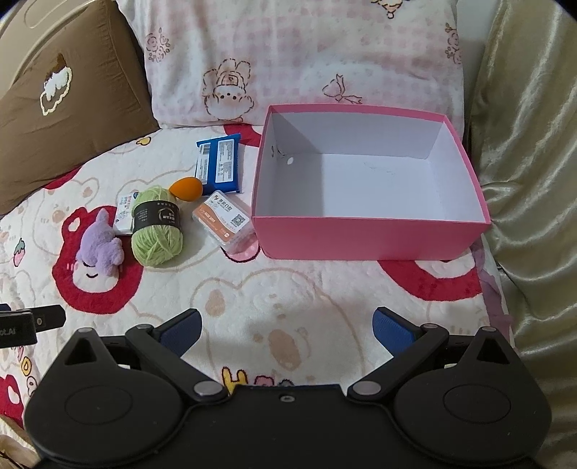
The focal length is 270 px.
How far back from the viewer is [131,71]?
397 mm

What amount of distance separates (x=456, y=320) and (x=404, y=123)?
301 millimetres

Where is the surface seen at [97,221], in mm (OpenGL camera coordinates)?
(-320, 48, -369)

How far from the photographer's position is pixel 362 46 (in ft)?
1.112

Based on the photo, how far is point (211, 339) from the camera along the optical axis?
0.314 metres

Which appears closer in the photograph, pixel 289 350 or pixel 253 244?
pixel 289 350

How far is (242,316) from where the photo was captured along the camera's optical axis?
0.327 m

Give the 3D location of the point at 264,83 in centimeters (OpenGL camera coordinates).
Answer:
(-3.9, 29.9, -41.3)

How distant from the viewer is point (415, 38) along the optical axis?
30.4 cm

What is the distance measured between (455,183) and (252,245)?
0.313m

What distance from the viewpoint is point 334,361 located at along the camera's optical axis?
0.966 ft

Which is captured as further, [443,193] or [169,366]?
[443,193]

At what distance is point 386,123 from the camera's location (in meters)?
0.362

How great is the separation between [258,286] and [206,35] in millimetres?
439

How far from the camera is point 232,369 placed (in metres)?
0.296

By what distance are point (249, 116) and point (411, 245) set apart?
0.372 meters

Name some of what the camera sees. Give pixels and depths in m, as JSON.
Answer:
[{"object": "orange label", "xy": [217, 223], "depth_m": 0.363}, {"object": "pink check pillow", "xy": [289, 54], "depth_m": 0.372}]

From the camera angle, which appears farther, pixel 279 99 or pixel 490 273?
pixel 279 99
